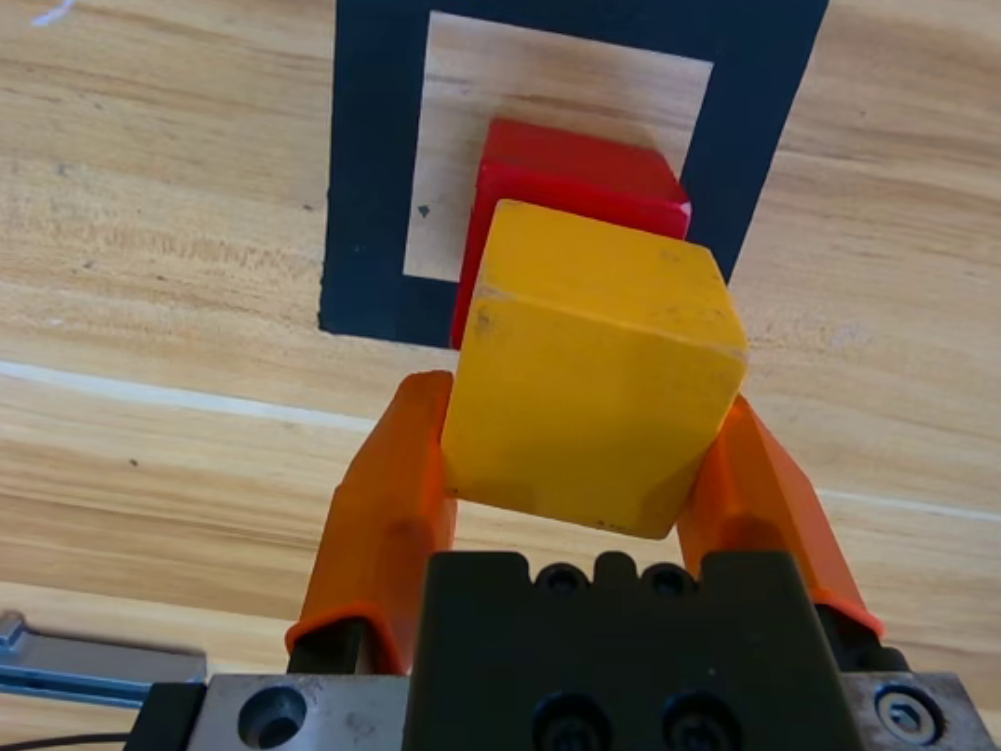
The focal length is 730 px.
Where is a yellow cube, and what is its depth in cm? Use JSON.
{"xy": [603, 359], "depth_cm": 11.0}
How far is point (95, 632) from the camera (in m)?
0.257
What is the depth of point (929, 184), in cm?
17.1
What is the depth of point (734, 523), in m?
0.104
